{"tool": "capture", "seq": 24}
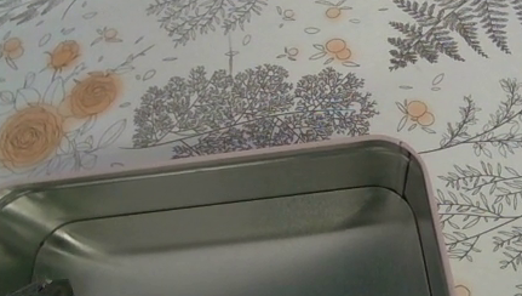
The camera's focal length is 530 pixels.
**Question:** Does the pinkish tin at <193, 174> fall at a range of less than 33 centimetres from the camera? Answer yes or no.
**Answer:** Yes

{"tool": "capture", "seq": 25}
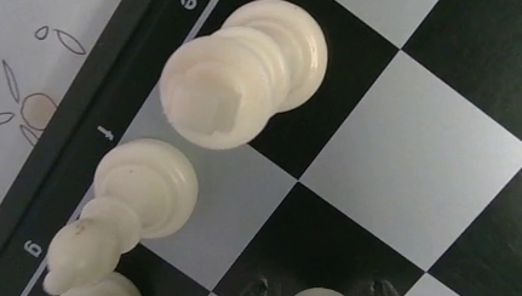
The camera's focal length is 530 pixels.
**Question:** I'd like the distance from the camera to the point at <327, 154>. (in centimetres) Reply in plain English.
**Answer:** Close to 10.0 centimetres.

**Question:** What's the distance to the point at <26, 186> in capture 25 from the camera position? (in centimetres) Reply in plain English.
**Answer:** It's roughly 11.4 centimetres from the lens.

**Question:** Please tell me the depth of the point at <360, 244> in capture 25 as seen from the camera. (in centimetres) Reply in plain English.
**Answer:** It's 10.4 centimetres away.

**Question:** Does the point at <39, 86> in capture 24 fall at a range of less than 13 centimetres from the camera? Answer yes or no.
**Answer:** No

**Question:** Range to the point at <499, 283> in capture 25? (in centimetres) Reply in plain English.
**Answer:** Around 10.1 centimetres.

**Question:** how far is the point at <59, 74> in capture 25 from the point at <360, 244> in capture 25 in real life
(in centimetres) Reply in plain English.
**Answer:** approx 7.7 centimetres

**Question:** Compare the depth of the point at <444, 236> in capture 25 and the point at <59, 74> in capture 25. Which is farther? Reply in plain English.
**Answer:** the point at <59, 74> in capture 25

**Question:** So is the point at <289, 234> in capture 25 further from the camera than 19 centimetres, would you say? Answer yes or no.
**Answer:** No

